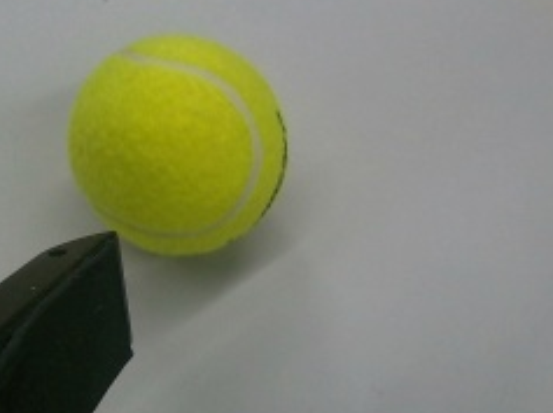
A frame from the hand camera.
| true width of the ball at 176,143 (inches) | 2.4 |
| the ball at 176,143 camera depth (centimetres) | 13.0 |
